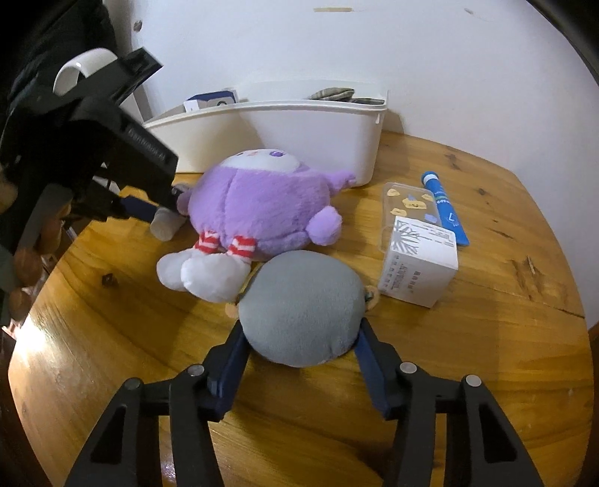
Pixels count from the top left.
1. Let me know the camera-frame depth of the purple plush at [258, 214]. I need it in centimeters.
11.8 cm.
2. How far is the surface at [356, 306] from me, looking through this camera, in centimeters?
10.3 cm.
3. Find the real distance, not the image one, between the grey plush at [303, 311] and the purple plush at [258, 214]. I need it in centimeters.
5.6 cm.
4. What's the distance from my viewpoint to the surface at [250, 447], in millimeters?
84 mm.
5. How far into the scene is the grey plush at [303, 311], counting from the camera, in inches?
3.9 in.
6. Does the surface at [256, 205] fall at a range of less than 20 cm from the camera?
Yes.
